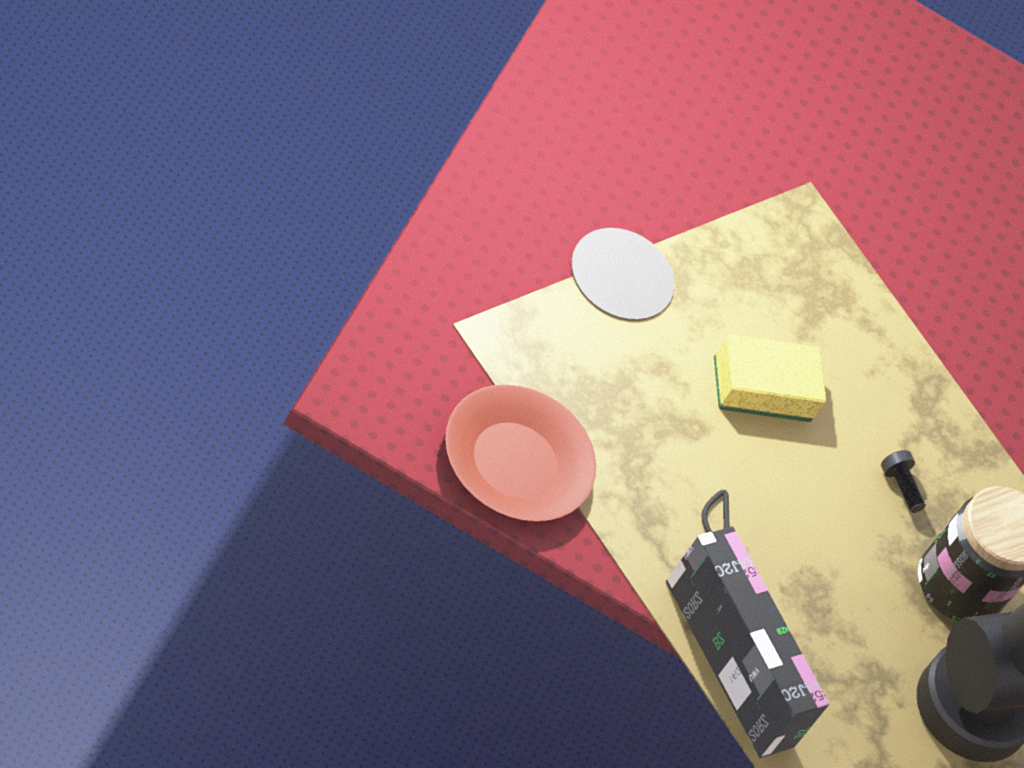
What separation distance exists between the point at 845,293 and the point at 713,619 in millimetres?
445

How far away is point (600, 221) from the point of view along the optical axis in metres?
4.003

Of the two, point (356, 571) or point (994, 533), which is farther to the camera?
point (356, 571)

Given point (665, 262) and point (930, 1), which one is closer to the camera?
point (665, 262)

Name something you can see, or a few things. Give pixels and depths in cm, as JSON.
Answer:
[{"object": "bolt", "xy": [904, 478], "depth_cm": 392.8}, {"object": "sponge", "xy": [769, 378], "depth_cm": 391.6}]

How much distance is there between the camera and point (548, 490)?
12.490 feet

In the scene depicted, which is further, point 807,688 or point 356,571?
point 356,571

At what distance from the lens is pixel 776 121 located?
4144 millimetres

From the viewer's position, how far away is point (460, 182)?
397.2 centimetres

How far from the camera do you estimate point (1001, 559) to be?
379.8 centimetres

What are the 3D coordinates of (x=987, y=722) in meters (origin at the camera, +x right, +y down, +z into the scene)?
(0.420, 0.299, 3.790)

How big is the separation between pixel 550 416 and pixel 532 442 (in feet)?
0.099

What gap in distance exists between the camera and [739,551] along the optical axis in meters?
3.742

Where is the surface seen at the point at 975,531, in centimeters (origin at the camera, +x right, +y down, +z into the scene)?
(41.0, 13.1, 380.4)

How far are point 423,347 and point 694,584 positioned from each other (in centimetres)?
33.1

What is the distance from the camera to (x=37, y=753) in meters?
4.201

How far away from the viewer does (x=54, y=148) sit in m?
4.607

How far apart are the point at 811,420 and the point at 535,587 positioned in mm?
635
